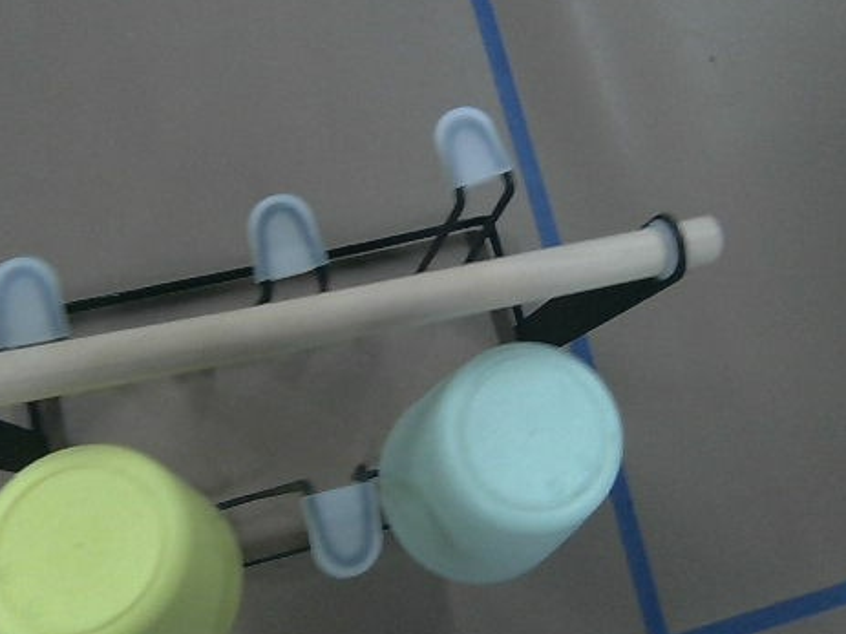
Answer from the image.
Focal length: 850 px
Question: the green cup how wide
Answer: Roughly 0.059 m.

